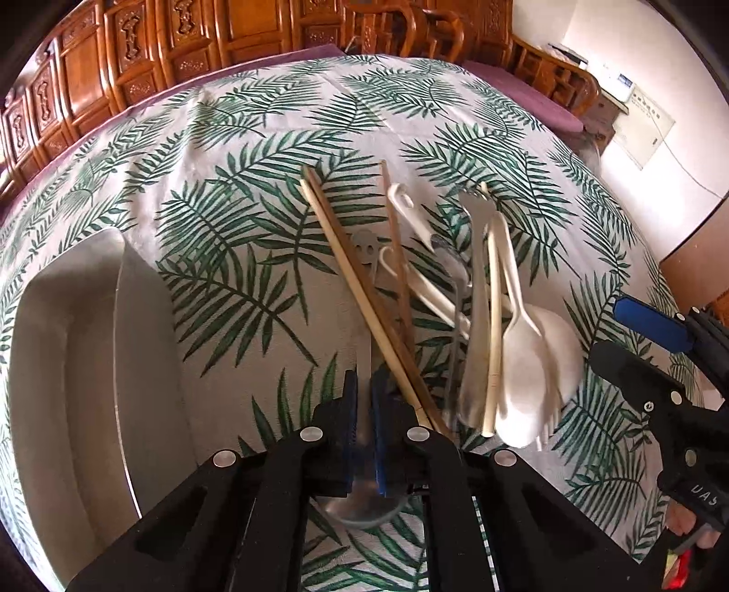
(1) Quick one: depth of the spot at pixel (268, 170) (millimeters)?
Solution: Maybe 189 millimeters.
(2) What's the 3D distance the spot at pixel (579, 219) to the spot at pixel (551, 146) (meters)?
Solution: I get 0.153 meters.
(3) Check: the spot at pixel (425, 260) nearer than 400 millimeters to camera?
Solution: Yes
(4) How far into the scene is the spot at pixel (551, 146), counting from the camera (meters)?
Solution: The depth is 0.269 meters.
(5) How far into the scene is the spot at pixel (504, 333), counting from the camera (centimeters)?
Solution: Roughly 12.7 centimeters.
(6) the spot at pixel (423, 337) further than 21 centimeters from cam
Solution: No
